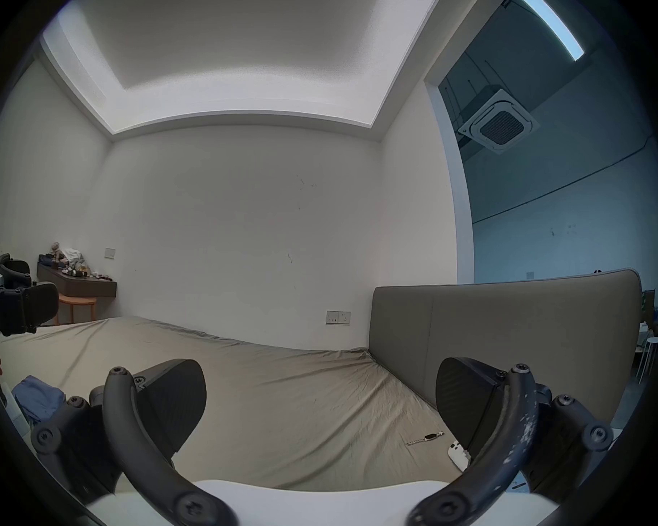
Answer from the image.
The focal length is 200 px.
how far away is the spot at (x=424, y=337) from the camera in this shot Roughly 74.6 centimetres.
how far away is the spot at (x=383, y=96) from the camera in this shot Roughly 132.9 centimetres.
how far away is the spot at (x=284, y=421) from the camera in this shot Roughly 55.7 centimetres.
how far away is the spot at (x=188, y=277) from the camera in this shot Roughly 132.2 centimetres.
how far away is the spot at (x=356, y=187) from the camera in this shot Roughly 160.7 centimetres.
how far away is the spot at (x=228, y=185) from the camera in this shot Roughly 143.9 centimetres.
